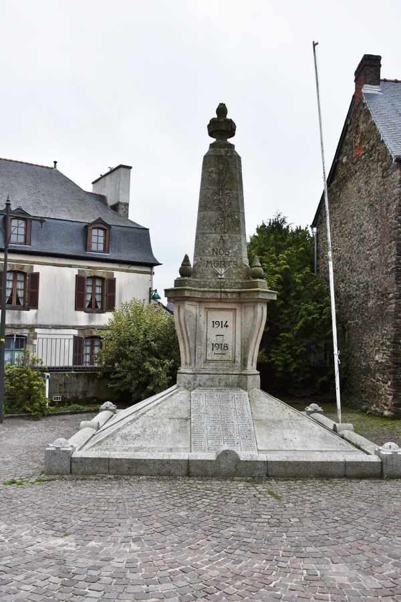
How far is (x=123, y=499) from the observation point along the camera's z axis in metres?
5.56

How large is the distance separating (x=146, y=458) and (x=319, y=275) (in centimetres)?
1476

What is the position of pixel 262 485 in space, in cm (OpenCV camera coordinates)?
(76, 225, 620)

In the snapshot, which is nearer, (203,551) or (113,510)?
(203,551)

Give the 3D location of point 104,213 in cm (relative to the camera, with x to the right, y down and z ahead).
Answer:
(-455, -417, 2405)

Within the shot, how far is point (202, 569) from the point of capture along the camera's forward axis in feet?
12.9

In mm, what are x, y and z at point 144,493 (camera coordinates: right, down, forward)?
(-647, 2203, 5805)

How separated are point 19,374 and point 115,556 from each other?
357 inches

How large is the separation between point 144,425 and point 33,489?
1722mm

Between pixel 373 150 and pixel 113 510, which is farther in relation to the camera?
pixel 373 150

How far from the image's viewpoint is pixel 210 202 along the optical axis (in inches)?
325

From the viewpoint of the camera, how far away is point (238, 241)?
820 centimetres

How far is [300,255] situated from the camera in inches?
751

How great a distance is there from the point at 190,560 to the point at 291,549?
34.7 inches

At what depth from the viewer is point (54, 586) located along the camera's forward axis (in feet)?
12.1

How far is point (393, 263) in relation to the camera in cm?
1391

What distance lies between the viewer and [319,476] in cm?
658

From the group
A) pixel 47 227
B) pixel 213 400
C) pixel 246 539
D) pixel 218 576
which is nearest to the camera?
pixel 218 576

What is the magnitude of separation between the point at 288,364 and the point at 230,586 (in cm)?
1290

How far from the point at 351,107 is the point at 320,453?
46.2 feet

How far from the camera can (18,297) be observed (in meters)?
20.8

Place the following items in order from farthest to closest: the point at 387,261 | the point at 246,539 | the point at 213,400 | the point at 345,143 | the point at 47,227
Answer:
the point at 47,227 → the point at 345,143 → the point at 387,261 → the point at 213,400 → the point at 246,539

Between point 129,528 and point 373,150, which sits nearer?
point 129,528
